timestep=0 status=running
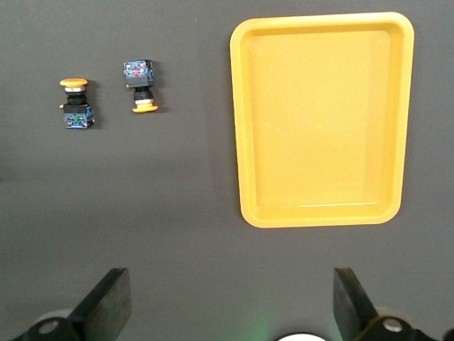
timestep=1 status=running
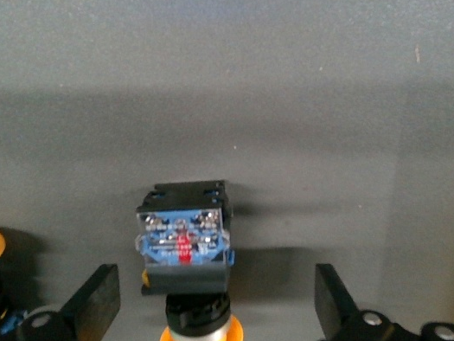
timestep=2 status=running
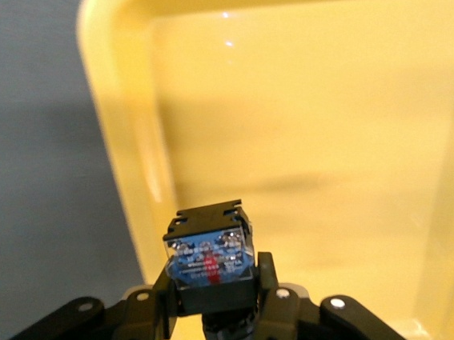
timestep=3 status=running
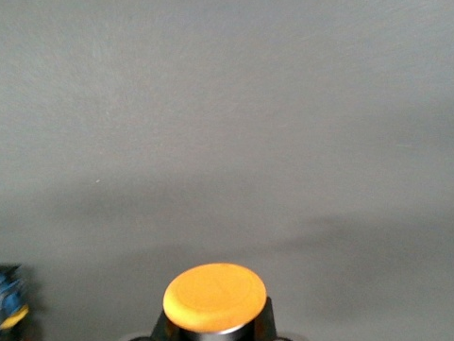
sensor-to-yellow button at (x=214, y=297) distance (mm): 132
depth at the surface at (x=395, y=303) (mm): 250
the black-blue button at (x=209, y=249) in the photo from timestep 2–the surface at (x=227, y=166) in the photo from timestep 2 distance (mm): 91
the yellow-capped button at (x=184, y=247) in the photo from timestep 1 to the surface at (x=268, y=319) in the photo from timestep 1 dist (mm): 78
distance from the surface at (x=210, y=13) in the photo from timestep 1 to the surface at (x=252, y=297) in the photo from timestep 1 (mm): 137
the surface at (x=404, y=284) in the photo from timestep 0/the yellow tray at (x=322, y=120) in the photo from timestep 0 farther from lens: surface at (x=404, y=284) in the photo from timestep 0
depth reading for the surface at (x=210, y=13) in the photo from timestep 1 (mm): 129
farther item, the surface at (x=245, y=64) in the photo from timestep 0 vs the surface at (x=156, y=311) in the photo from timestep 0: surface at (x=156, y=311) in the photo from timestep 0
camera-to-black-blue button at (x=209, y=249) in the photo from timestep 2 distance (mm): 126
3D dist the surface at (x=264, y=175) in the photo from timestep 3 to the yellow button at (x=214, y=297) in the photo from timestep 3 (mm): 121
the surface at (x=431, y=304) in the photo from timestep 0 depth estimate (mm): 648
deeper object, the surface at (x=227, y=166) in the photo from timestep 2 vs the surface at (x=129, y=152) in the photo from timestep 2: surface at (x=227, y=166) in the photo from timestep 2
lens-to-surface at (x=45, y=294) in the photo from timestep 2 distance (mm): 266
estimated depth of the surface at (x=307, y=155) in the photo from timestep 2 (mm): 206
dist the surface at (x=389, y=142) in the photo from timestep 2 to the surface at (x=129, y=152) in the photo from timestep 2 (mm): 164
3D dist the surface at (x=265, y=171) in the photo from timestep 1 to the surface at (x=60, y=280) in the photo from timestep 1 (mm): 120
